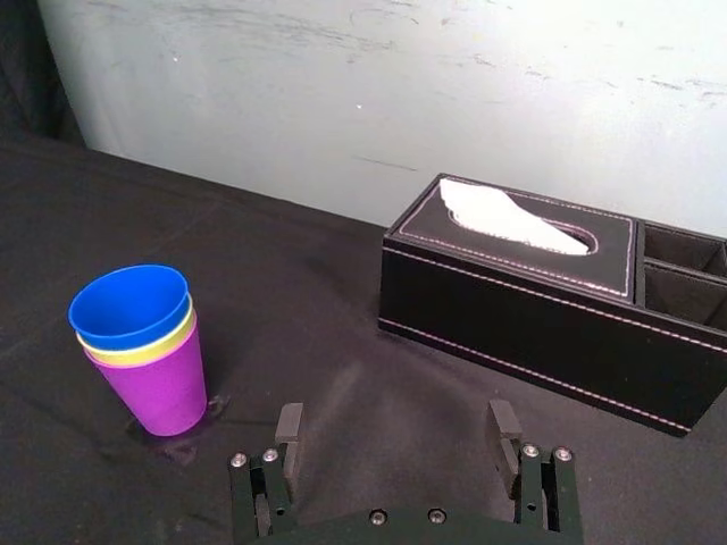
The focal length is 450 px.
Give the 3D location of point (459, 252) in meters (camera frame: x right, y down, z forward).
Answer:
(0.065, -0.019, 0.318)

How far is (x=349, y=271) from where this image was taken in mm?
452

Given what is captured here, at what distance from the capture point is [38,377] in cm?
33.9

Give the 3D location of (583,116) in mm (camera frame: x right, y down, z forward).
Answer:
(290, -220, 597)

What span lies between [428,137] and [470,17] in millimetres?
178

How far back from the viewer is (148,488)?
0.898 ft

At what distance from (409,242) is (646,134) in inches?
17.58

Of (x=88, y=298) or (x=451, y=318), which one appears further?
(x=451, y=318)

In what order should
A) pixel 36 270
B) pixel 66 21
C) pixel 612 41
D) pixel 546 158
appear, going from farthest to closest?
pixel 66 21 → pixel 546 158 → pixel 612 41 → pixel 36 270

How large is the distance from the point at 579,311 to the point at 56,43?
1.21m

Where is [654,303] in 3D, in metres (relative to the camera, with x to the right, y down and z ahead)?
(0.209, 0.017, 0.323)

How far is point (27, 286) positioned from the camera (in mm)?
422

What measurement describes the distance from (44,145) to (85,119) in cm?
48.2

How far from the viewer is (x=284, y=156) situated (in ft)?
2.85

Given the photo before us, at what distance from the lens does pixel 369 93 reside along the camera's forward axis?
0.72 metres

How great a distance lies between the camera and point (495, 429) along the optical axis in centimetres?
16.6

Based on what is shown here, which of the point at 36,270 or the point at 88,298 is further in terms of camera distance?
the point at 36,270

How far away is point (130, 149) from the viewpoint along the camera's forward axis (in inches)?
42.24

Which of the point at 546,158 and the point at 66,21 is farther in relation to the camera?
the point at 66,21

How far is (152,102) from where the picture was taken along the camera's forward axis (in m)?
0.95

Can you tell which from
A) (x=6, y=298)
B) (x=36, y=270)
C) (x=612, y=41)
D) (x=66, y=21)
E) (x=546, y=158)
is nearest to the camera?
(x=6, y=298)

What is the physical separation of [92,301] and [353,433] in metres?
0.18

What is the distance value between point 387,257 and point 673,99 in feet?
1.51
